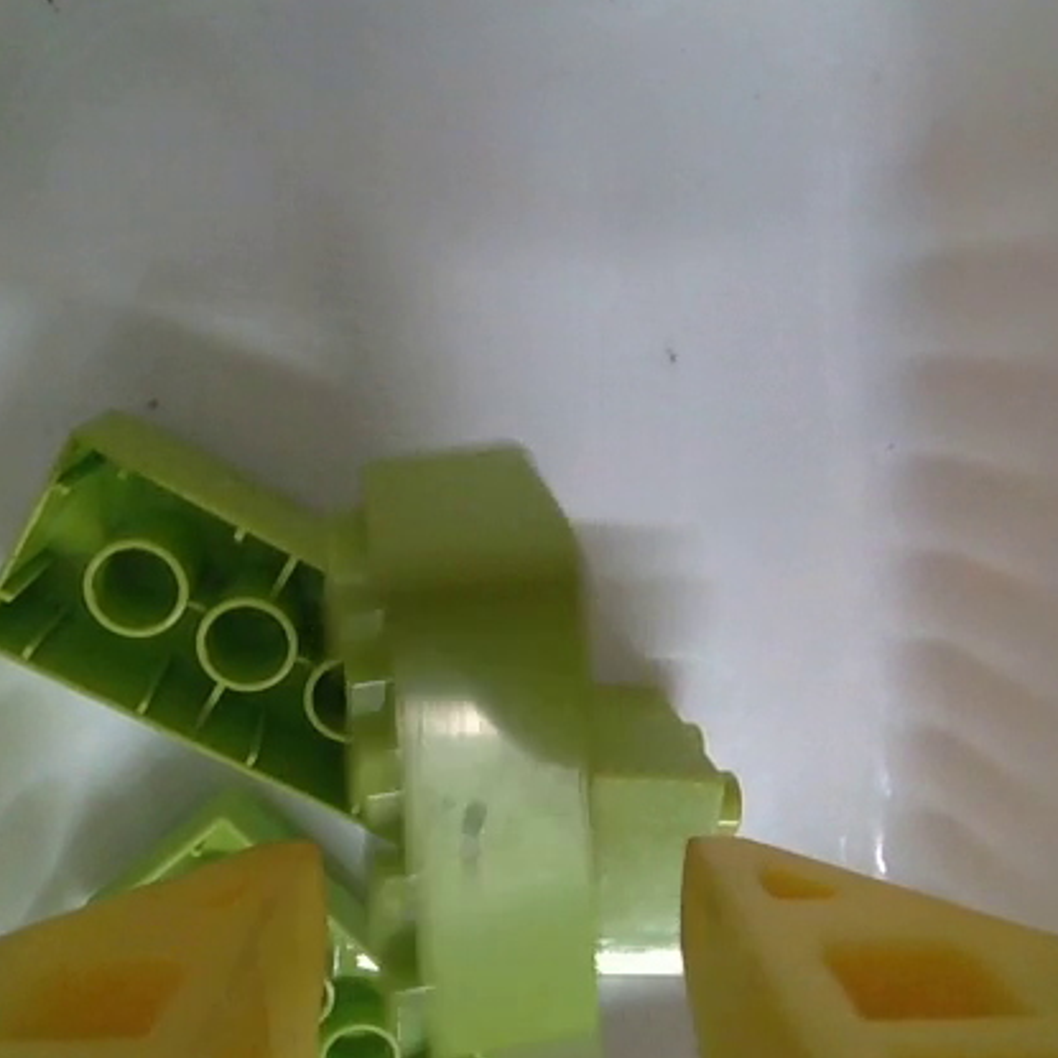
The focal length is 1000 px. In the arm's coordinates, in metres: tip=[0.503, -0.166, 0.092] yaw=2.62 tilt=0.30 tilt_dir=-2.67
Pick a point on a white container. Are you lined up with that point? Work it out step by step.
White container: pixel (852, 235)
Where the gripper would land: (487, 829)
Error right in the image: about 0.063 m
Error up in the image: about 0.064 m
Image right, in the arm's axes = (cos(yaw), sin(yaw)) = (cos(2.62), sin(2.62)) = (-0.867, 0.498)
Image up, in the arm's axes = (-sin(yaw), cos(yaw)) = (-0.498, -0.867)
Move = error right * image right + error up * image up = 0.063 * (-0.867, 0.498) + 0.064 * (-0.498, -0.867) = (-0.086, -0.024) m
New position = tip + move = (0.503, -0.166) + (-0.086, -0.024) = (0.417, -0.190) m
Distance to move = sqrt((-0.086)^2 + (-0.024)^2) = 0.089 m
Lined up (within 0.02 m)? 0.089 >= 0.02, so no
